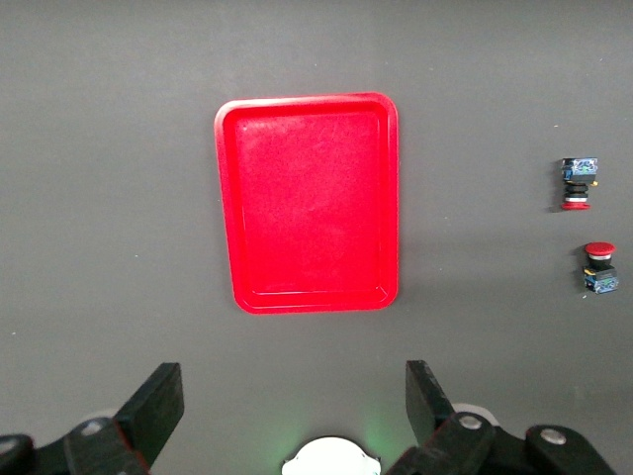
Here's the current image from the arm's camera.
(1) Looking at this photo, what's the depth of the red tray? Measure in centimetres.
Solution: 60.6cm
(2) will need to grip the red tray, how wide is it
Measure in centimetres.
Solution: 27.0cm
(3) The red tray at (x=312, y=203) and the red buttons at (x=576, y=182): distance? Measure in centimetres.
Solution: 39.9cm
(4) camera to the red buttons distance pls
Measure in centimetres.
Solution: 57.0cm
